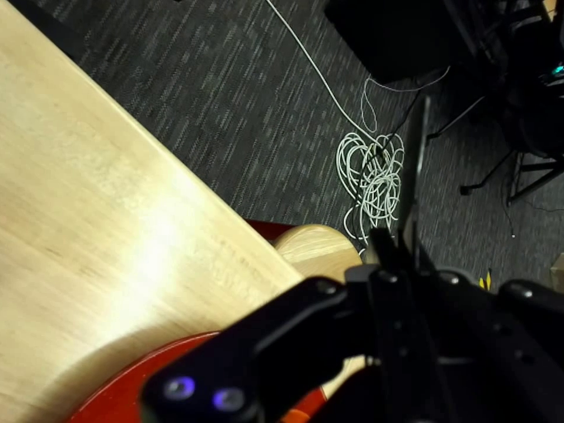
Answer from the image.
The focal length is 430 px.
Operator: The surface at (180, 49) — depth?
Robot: 146.1 centimetres.
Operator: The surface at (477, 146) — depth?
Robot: 296.0 centimetres.
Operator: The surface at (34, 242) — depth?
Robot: 25.8 centimetres.
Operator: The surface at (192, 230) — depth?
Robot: 32.1 centimetres.
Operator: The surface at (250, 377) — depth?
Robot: 8.9 centimetres.
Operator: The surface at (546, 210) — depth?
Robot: 384.3 centimetres.
